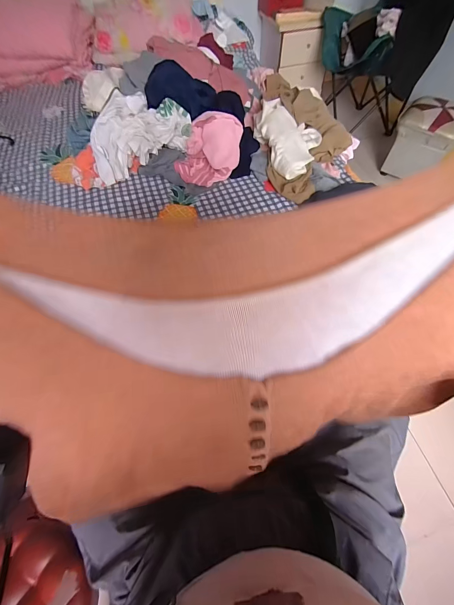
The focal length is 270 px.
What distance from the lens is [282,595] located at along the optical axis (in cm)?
23.0

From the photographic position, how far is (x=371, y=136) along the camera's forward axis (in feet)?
5.886

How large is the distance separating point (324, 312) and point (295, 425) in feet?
0.331

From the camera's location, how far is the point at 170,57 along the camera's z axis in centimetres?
82.7

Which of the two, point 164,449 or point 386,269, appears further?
point 164,449

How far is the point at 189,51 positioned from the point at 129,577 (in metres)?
1.283

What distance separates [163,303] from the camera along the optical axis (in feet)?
0.453

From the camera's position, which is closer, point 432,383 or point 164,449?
point 164,449

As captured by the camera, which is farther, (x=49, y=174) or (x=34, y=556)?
(x=49, y=174)

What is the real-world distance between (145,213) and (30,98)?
3.244 feet

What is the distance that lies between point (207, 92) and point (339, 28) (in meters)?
1.290

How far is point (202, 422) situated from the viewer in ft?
0.589

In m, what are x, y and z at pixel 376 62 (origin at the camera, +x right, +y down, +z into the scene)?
(0.735, -1.181, 1.306)

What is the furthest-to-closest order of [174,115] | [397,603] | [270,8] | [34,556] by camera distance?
[270,8] > [174,115] > [34,556] > [397,603]

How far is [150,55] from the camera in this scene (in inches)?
33.02

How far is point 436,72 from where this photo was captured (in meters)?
1.501

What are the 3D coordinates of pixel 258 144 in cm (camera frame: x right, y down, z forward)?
(10.7, -53.6, 90.0)

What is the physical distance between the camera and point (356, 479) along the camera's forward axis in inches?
17.26

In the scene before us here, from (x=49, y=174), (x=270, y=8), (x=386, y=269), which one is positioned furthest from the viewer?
(x=270, y=8)

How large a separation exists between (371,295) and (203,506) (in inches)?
16.20

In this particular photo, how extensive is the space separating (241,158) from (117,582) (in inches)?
40.02

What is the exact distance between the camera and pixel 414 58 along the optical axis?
140.3cm

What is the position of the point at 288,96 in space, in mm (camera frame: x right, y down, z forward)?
(209, -694, 894)
